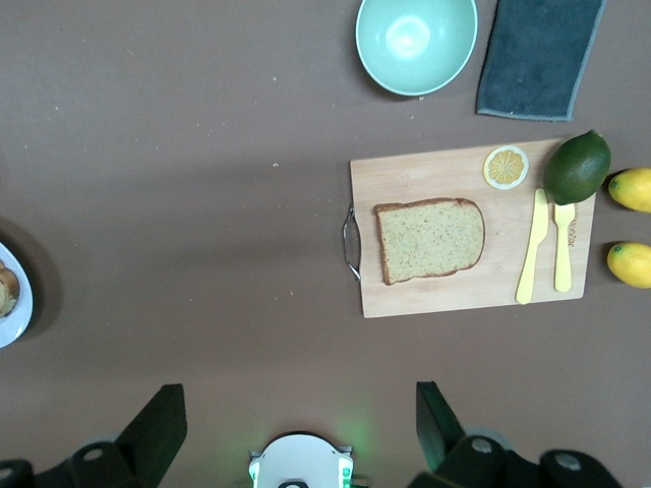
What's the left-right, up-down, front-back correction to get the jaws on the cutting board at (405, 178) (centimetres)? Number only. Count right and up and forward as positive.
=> 11.9, 10.7, 38.2
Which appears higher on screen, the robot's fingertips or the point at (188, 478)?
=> the robot's fingertips
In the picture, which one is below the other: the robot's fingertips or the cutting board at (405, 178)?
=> the robot's fingertips
